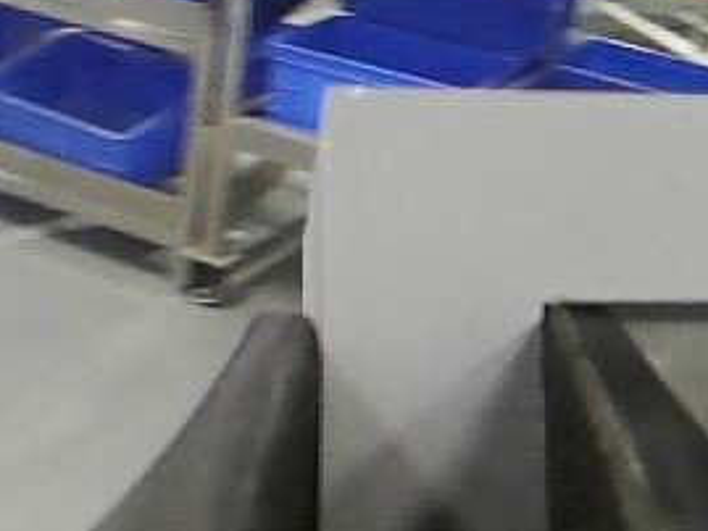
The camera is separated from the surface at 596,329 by 12.1 centimeters.
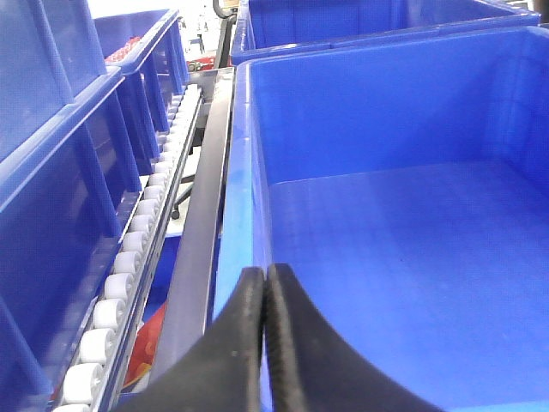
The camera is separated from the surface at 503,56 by 46.4 centimeters.
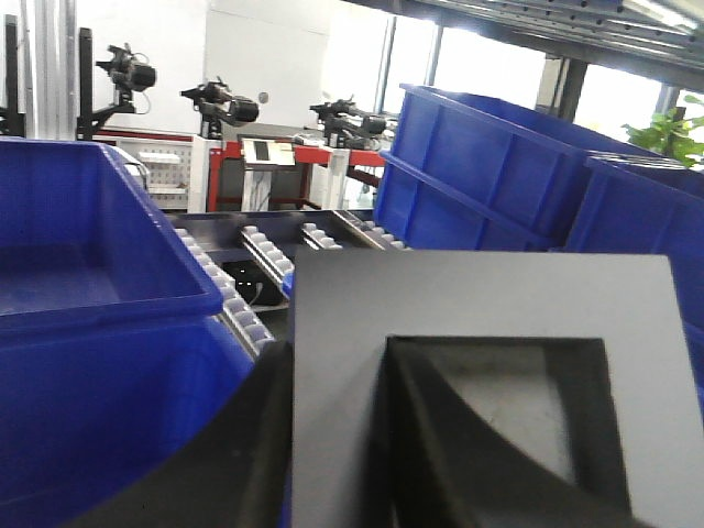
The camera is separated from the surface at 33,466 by 45.6 centimeters.
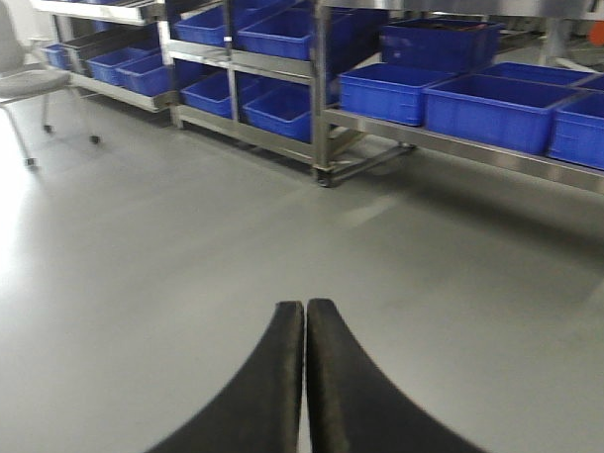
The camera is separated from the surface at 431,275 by 172.0 centimeters.
